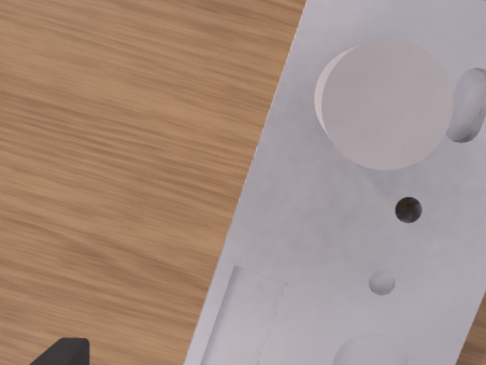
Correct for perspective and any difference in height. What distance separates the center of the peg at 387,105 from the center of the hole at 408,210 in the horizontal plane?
~44 mm
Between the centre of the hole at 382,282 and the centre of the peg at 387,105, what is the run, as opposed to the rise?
~70 mm
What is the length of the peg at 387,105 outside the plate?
~45 mm
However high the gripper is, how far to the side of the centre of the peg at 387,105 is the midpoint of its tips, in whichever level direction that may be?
~68 mm
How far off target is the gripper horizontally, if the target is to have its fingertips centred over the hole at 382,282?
~31 mm
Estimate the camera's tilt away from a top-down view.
~11 degrees
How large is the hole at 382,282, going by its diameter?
~10 mm
